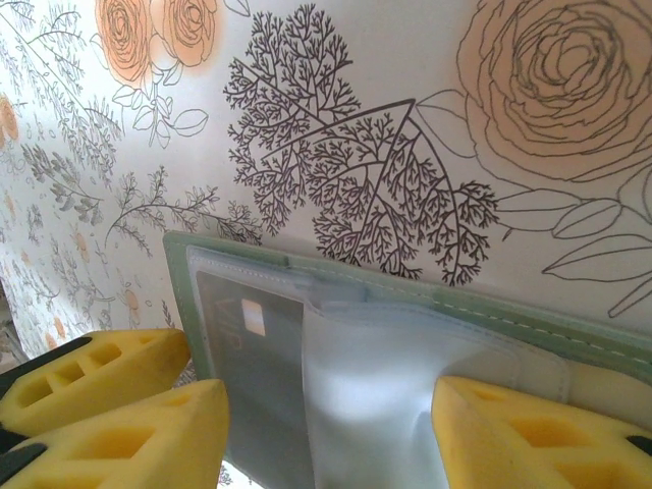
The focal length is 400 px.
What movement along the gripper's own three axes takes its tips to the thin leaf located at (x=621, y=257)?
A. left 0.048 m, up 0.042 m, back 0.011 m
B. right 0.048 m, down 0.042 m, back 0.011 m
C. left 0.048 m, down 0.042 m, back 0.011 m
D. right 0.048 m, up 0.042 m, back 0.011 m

D. right 0.048 m, up 0.042 m, back 0.011 m

